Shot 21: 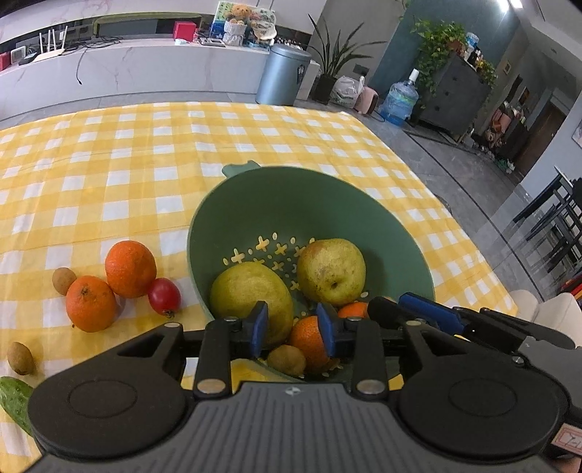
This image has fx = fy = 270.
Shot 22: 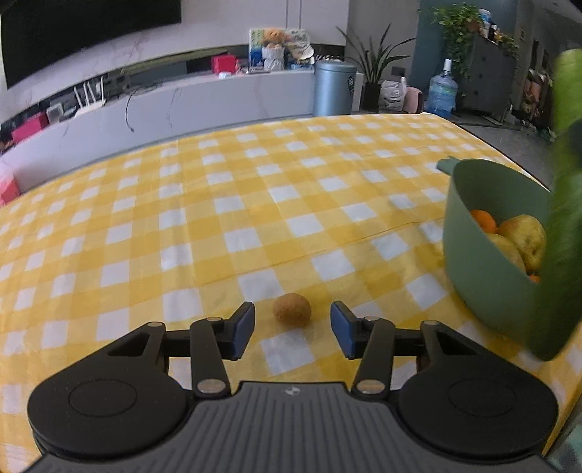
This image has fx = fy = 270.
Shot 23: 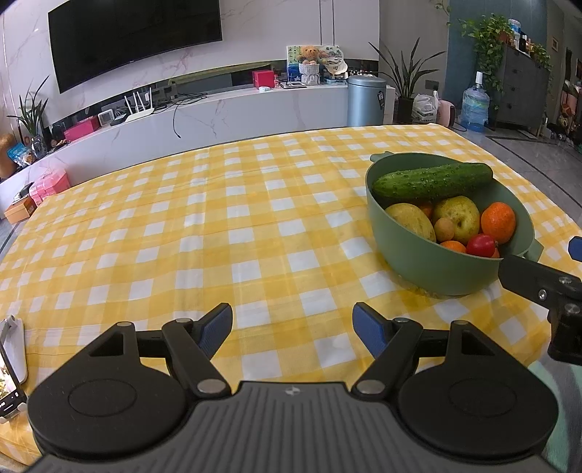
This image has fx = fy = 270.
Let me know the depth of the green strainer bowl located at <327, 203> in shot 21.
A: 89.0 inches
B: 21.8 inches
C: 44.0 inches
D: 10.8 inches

D

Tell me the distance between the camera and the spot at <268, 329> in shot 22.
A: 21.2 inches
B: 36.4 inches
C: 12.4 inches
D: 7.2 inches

D

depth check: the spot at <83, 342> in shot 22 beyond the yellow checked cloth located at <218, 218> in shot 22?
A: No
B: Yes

A

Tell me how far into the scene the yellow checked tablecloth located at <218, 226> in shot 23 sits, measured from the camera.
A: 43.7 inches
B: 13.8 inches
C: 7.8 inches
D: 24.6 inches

B

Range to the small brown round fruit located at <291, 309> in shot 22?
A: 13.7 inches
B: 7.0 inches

B

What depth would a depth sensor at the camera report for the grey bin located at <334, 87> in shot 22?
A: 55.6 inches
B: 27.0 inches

A

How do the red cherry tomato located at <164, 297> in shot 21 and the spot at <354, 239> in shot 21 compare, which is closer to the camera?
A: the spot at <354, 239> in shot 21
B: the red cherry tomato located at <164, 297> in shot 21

B

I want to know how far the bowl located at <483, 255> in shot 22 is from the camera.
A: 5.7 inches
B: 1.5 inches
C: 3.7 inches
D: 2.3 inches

A

